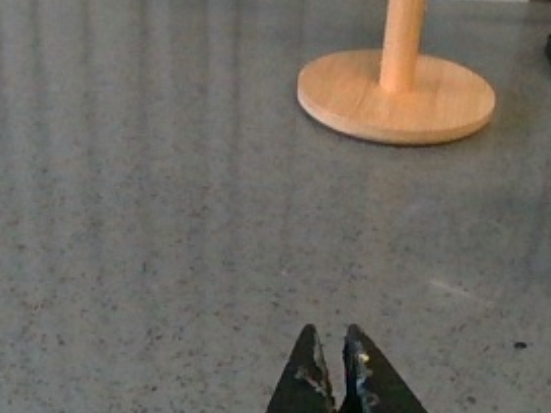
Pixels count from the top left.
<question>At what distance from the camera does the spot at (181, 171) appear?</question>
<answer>0.45m.</answer>
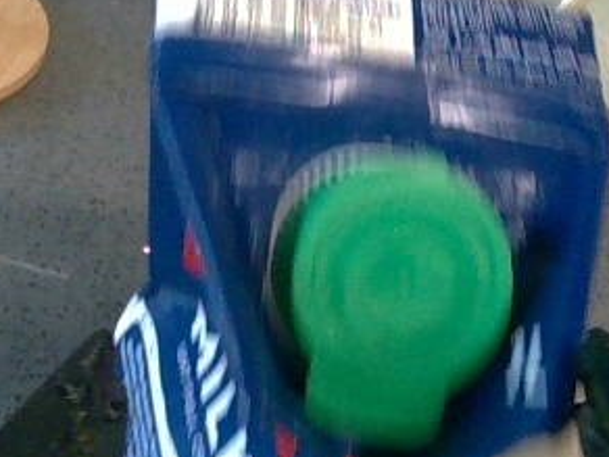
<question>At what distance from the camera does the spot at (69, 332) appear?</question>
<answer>0.30m.</answer>
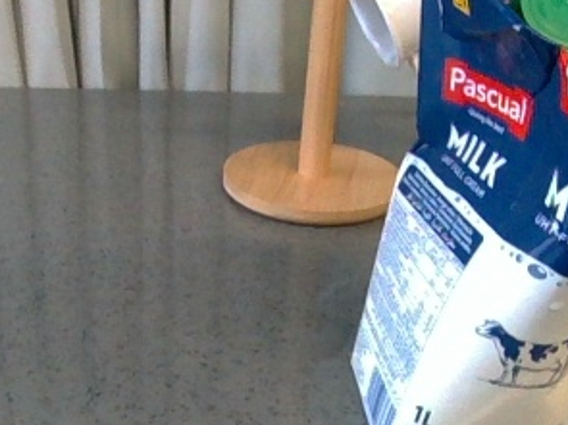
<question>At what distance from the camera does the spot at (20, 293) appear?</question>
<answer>0.41m.</answer>
